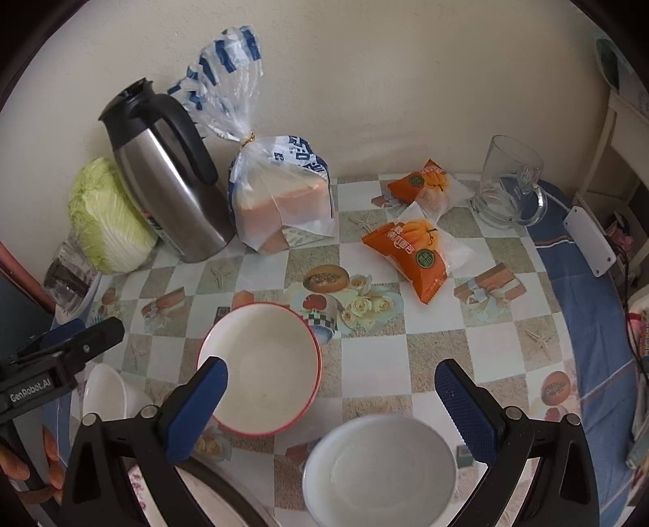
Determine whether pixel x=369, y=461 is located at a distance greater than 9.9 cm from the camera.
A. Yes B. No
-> A
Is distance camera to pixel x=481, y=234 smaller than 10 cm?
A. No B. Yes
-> A
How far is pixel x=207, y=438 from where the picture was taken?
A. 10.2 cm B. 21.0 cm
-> B
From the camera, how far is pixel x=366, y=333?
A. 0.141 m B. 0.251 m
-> B
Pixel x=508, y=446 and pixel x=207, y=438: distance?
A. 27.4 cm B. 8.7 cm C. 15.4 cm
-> A
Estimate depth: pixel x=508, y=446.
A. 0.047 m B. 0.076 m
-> A
